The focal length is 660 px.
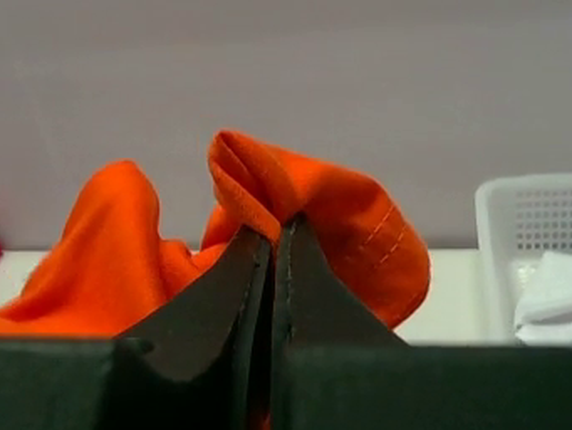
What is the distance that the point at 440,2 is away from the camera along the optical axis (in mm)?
671

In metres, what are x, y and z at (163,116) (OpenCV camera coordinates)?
(-0.153, -0.123, 0.821)

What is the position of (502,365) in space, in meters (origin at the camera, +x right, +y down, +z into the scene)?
(0.011, 0.008, 0.034)

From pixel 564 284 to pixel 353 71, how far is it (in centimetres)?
32.1

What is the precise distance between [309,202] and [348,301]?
4.9 centimetres

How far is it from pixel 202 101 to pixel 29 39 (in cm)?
22.1

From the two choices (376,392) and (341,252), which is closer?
(376,392)

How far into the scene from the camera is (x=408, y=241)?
6.16 inches

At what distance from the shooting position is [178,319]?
87mm

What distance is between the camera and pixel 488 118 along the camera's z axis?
0.745m

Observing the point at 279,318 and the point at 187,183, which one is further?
the point at 187,183

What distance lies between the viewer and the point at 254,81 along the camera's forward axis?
0.768 m

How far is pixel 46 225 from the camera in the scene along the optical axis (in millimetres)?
977

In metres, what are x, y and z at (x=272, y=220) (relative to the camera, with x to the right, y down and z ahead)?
(-0.003, 0.001, 0.132)

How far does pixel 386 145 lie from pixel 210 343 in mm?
732

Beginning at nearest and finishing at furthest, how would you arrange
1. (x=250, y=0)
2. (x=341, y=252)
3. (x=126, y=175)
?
(x=341, y=252) → (x=126, y=175) → (x=250, y=0)

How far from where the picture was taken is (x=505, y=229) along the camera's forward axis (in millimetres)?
793

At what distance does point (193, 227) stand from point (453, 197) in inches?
14.06

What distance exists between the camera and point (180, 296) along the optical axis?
96 millimetres

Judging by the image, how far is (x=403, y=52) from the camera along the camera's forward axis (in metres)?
0.713

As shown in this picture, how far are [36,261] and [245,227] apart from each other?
0.928 metres

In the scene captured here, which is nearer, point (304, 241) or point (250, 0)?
point (304, 241)

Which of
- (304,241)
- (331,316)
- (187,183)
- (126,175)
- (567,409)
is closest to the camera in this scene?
(567,409)
